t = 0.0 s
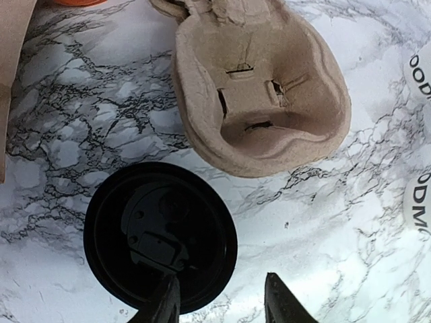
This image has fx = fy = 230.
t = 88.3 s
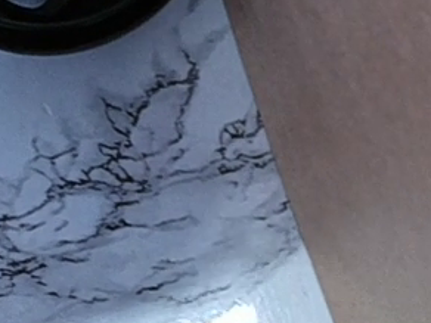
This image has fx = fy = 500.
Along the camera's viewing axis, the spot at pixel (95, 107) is 0.146 metres out.
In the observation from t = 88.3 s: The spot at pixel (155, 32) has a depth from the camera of 0.147 metres.
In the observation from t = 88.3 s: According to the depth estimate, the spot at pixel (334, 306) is 0.159 metres from the camera.
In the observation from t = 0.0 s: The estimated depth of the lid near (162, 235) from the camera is 0.136 metres.
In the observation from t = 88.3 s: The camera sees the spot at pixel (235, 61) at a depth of 0.152 metres.
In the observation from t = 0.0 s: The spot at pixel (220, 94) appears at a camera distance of 0.151 metres.
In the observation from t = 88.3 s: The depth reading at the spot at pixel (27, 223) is 0.144 metres.
